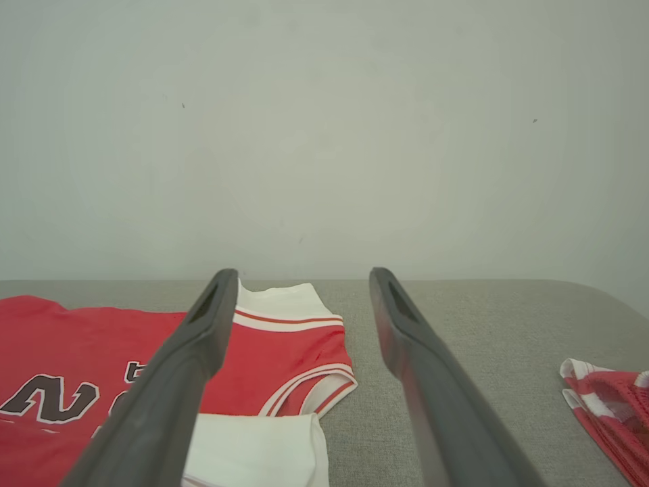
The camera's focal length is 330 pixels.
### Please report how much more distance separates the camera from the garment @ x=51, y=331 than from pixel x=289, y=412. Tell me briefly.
Roughly 0.096 metres.

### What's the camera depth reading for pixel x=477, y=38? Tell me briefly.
About 0.481 metres.

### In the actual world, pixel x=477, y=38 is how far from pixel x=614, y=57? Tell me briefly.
approx 0.206 metres

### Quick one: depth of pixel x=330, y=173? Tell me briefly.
0.563 metres or so.

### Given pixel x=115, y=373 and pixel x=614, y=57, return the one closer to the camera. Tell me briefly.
Pixel x=115, y=373 is closest.

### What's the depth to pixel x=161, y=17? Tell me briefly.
It's about 0.481 metres away.

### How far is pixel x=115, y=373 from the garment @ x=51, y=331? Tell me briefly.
Roughly 0.114 metres in a straight line.

